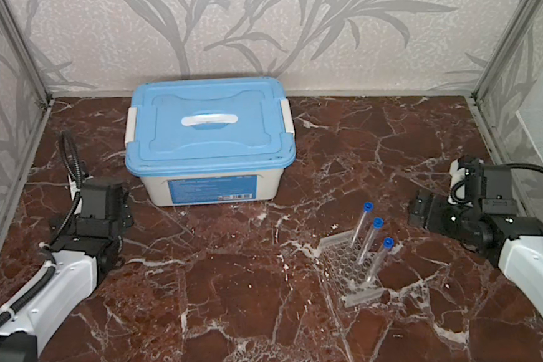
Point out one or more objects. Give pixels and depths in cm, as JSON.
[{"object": "clear acrylic test tube rack", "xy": [359, 283], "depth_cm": 90.1}]
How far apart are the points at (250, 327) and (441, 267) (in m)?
0.406
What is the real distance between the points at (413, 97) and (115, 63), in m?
0.802
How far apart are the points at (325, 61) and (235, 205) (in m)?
0.466
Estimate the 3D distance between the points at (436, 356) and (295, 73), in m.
0.730
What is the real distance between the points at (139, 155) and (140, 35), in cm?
37.9
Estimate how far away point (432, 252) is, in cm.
95.9
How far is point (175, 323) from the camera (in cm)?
85.7
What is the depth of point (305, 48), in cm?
117.7
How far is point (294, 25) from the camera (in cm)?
112.4
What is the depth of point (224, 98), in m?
0.989
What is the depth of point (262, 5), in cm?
108.1
